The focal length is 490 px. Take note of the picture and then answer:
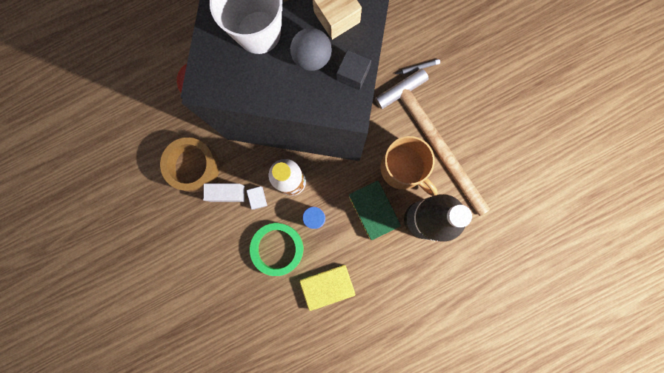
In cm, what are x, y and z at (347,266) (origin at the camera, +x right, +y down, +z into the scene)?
(3.0, 15.6, 96.1)

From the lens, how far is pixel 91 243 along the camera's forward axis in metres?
0.97

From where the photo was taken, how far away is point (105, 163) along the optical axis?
987mm

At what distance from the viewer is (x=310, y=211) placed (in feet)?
2.99

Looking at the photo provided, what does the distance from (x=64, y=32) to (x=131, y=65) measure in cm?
15.9

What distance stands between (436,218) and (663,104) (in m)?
0.60

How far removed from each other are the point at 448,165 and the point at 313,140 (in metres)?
0.29

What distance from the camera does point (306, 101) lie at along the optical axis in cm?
69.7

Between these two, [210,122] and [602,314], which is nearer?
[210,122]

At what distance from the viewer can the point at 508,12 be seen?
39.34 inches

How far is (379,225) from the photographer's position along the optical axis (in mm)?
934

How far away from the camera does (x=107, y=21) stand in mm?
1012

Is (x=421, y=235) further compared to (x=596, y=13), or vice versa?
(x=596, y=13)

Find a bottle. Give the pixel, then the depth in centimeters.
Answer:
(287, 177), 80.3 centimeters

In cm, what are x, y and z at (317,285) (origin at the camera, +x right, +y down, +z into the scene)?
(-2.8, 18.9, 93.5)

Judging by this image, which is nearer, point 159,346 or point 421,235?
point 421,235

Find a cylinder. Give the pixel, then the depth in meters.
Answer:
(313, 217), 0.911 meters

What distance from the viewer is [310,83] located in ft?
2.29

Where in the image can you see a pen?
(419, 66)

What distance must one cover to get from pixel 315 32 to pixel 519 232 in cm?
57.8
